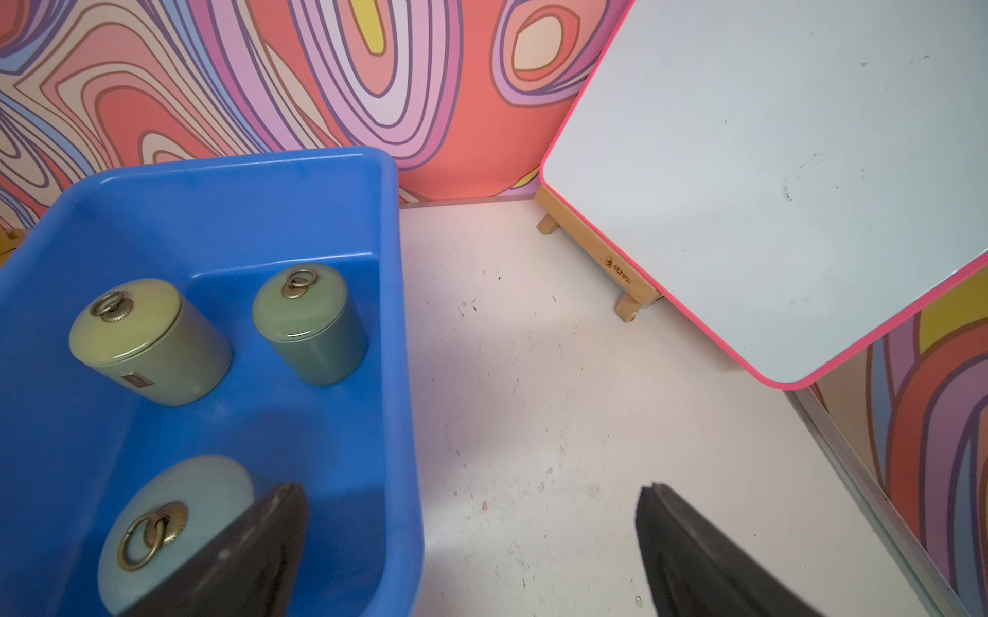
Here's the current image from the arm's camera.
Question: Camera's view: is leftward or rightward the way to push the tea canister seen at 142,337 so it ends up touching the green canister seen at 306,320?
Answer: rightward

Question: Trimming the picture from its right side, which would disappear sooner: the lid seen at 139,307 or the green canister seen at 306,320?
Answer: the green canister

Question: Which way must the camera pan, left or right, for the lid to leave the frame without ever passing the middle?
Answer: right

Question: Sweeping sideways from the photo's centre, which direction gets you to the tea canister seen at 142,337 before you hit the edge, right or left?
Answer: left

